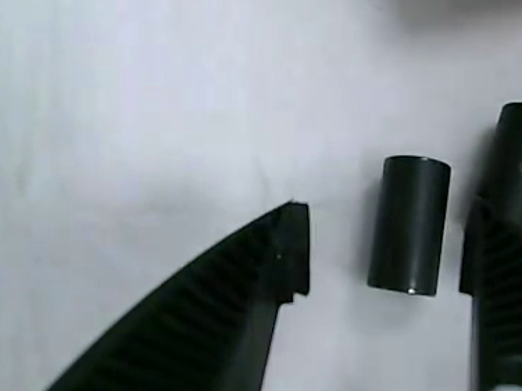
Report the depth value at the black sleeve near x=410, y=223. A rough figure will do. Approximately 15 cm.
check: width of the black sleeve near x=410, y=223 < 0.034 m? Yes.
